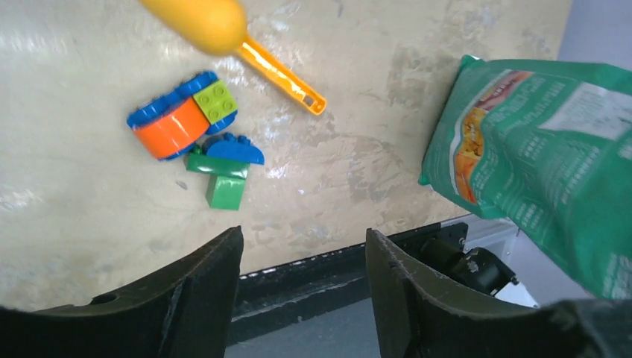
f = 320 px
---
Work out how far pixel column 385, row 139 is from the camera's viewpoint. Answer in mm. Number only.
472
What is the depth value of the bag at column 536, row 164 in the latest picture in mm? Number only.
316
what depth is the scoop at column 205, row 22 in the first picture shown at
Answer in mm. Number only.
283
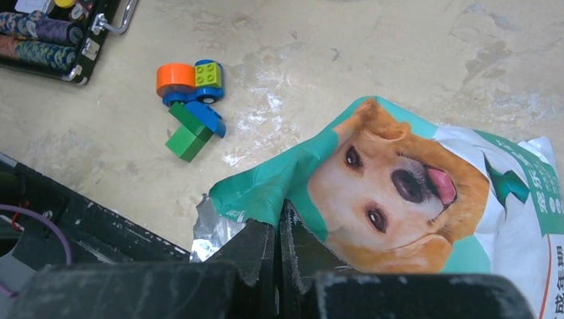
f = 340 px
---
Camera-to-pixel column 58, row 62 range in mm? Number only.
545
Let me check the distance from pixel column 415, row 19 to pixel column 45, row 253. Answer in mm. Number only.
641
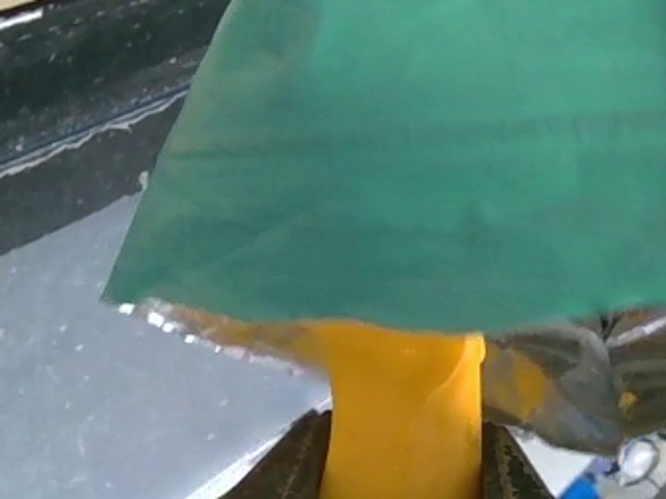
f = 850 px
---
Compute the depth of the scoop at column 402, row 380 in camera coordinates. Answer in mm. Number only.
117
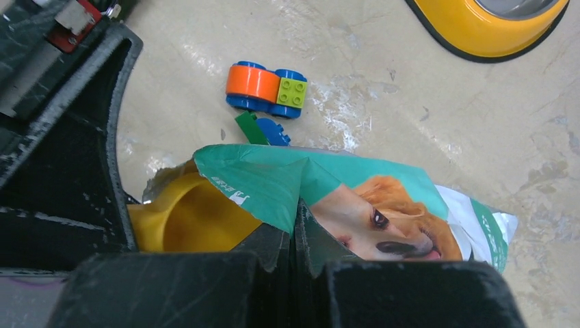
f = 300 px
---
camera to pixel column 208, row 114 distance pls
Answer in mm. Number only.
389
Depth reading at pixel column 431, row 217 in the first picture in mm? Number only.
585
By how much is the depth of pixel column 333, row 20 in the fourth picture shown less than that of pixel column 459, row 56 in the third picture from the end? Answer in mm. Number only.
65
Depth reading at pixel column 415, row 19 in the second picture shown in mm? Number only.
475
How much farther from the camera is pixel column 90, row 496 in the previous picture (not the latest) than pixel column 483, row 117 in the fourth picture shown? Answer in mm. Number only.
205
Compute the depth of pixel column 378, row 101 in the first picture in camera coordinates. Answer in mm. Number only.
443
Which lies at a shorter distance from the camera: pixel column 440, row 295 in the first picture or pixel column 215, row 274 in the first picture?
pixel column 440, row 295 in the first picture
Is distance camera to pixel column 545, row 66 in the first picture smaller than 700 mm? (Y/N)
Y
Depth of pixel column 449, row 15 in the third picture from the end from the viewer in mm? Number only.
466
